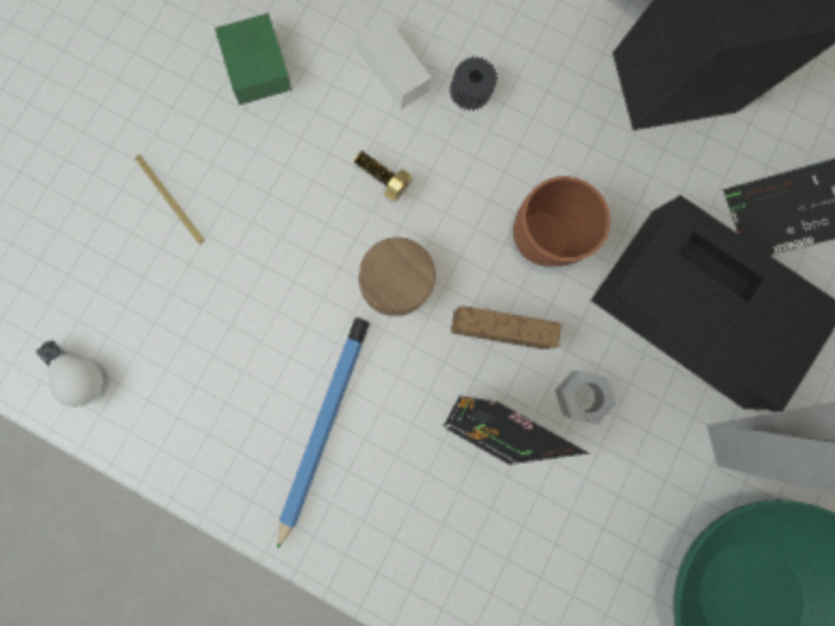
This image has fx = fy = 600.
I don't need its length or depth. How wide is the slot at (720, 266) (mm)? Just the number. 16
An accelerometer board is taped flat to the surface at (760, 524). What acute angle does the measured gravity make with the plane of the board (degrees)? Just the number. 49
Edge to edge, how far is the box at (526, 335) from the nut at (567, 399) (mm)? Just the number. 19
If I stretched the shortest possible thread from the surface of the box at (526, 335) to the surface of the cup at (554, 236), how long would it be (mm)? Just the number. 29
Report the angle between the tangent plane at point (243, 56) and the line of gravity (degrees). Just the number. 90
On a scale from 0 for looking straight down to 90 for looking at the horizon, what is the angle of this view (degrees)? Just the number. 8
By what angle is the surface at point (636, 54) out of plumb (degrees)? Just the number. 0
